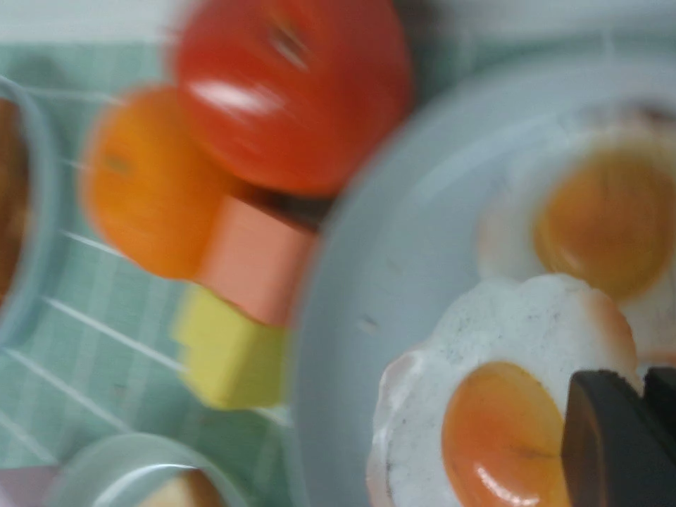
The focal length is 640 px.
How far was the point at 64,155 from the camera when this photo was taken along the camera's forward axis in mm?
418

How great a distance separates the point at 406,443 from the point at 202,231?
13.9 cm

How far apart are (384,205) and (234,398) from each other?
96mm

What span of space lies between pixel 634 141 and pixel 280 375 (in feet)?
0.507

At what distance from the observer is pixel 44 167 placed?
16.01 inches

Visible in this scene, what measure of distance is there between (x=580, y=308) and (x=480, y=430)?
33mm

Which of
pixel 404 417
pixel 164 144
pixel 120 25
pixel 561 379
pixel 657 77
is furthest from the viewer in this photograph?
pixel 120 25

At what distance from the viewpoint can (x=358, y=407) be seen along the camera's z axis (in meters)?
0.240

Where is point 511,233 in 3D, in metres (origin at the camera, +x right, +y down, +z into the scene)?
(0.059, -0.007, 0.213)

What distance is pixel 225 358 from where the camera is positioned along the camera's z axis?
253 mm

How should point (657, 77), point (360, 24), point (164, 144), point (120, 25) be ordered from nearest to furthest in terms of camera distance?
1. point (657, 77)
2. point (360, 24)
3. point (164, 144)
4. point (120, 25)

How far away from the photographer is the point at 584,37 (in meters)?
0.209

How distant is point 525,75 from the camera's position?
0.203 metres

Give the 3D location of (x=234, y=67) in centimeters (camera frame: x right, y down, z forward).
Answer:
(-3.4, -6.1, 21.3)

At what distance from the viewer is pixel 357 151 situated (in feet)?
0.717

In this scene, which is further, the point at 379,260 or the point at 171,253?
the point at 171,253

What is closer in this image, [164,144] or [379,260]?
[379,260]

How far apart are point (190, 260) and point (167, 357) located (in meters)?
0.085

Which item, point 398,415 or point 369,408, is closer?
point 398,415

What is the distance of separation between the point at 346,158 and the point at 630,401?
5.52 inches

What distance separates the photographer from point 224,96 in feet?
0.713

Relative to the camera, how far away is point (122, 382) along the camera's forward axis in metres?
0.353

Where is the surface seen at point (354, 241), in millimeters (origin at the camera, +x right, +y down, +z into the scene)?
(6, -4, 238)
